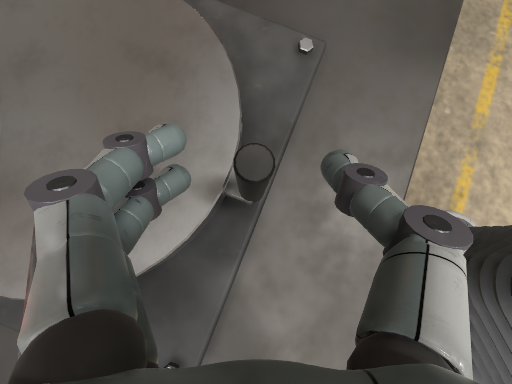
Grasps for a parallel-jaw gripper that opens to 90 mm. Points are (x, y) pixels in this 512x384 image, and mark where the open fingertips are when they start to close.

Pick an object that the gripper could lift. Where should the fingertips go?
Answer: [[287, 42], [322, 53]]

